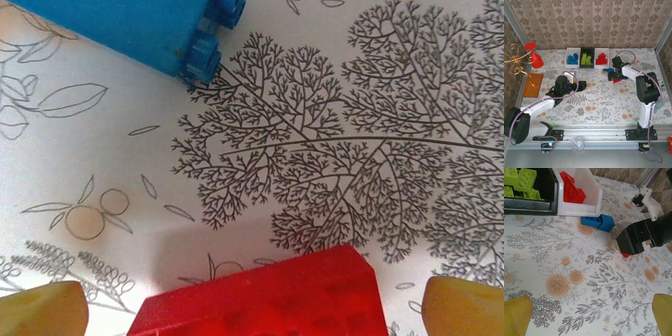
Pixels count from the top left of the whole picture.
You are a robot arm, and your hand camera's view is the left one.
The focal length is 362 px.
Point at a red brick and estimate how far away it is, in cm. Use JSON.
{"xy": [267, 326], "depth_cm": 9.0}
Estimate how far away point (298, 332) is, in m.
0.090
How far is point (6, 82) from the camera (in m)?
0.103
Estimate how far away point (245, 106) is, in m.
0.107
